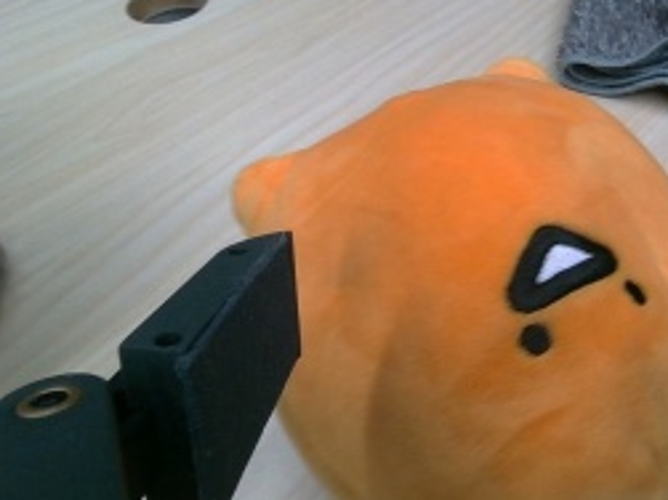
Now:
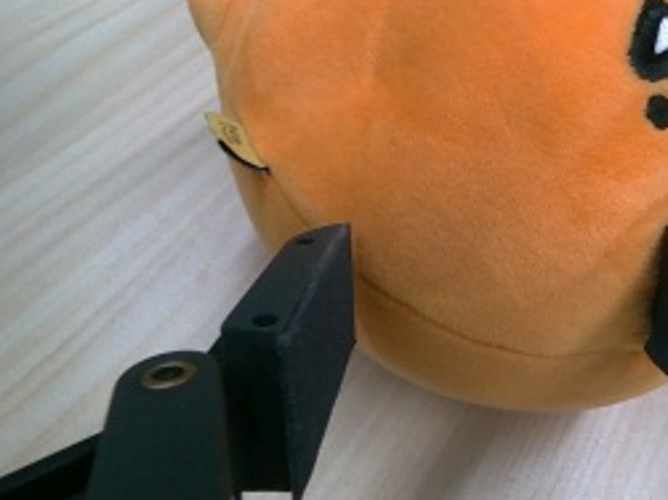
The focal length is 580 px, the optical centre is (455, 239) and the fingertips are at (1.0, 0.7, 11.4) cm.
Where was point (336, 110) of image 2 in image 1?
[309, 317]
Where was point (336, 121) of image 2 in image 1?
[308, 326]
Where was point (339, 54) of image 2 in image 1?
[315, 268]
